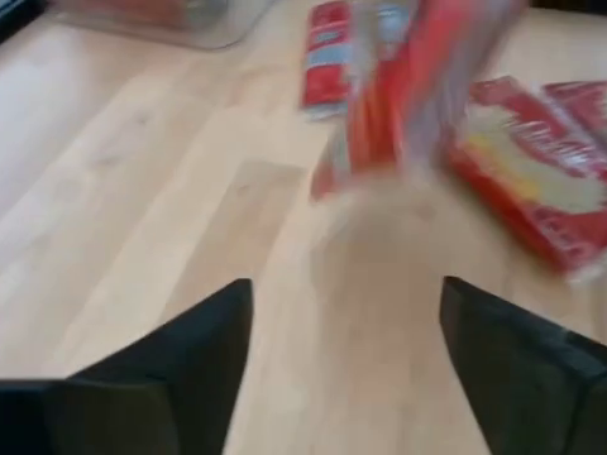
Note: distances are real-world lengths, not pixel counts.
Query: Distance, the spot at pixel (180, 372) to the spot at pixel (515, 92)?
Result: 0.340 m
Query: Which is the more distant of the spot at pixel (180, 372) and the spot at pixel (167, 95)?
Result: the spot at pixel (167, 95)
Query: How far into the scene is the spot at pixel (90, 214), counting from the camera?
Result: 0.279 m
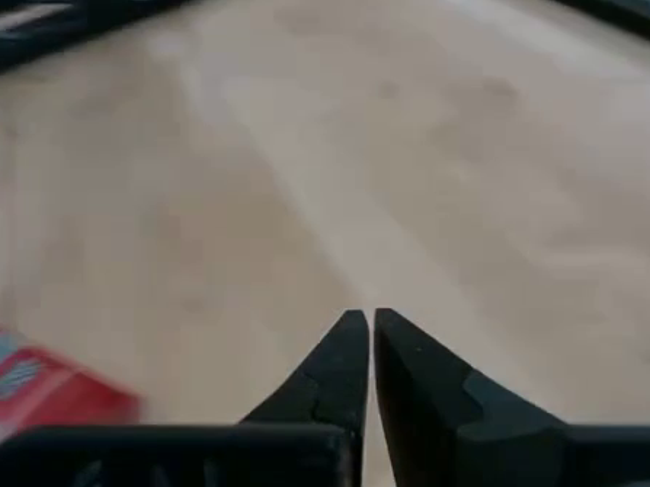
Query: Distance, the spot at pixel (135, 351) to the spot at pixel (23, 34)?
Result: 0.450 m
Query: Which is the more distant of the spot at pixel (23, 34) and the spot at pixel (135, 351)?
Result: the spot at pixel (23, 34)
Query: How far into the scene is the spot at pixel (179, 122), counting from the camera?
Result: 0.390 m
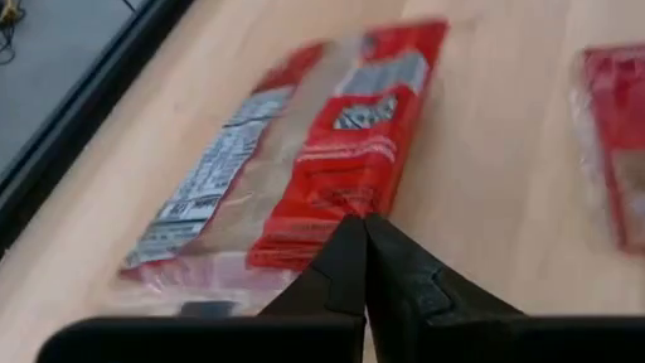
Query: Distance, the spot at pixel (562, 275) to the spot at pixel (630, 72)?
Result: 0.105 m
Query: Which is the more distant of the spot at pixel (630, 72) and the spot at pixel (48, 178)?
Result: the spot at pixel (48, 178)
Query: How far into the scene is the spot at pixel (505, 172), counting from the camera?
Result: 0.193 m
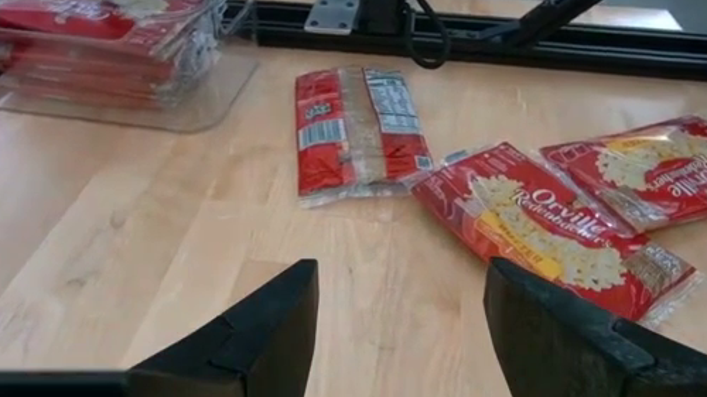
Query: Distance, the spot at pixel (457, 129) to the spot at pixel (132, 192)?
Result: 0.267 m
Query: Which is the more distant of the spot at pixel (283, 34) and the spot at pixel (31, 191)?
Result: the spot at pixel (283, 34)
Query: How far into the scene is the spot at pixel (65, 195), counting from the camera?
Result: 0.341 m
